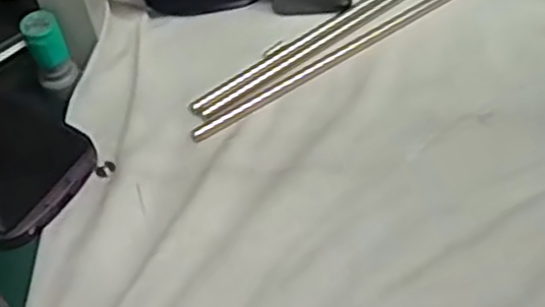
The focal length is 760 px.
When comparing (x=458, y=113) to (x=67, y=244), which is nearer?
(x=67, y=244)

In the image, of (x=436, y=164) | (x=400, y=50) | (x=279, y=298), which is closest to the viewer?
(x=279, y=298)

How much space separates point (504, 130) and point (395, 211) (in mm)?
87

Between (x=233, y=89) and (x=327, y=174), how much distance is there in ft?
0.272

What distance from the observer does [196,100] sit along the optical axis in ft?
1.498

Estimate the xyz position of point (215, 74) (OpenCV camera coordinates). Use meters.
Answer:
(-0.036, -0.049, 0.470)

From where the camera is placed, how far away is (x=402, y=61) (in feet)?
1.541

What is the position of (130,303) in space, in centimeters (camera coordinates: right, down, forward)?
(-7.1, 7.5, 37.9)

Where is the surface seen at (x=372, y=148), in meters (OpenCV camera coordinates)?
(0.056, -0.003, 0.431)

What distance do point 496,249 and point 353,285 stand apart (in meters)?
0.078

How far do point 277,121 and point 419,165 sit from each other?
0.085 m

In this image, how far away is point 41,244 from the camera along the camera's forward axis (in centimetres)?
40.2

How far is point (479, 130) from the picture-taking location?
17.30 inches

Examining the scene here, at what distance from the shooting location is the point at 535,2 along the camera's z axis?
50.3 centimetres

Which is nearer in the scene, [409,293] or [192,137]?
[409,293]

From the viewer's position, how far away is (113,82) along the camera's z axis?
1.526 ft

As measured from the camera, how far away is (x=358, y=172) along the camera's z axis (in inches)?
16.63

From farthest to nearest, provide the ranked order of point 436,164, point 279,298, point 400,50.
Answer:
point 400,50, point 436,164, point 279,298

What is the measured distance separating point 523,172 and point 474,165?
0.026 meters

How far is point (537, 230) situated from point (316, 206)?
115 mm

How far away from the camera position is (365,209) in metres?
0.407

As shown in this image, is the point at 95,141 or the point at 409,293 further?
the point at 95,141

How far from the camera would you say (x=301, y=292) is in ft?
1.240
